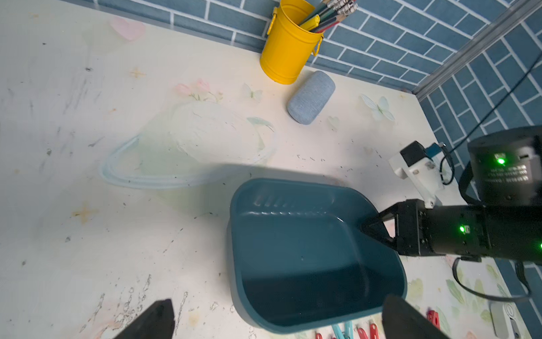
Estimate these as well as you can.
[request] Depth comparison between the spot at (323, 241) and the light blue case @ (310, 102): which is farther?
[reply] the light blue case @ (310, 102)
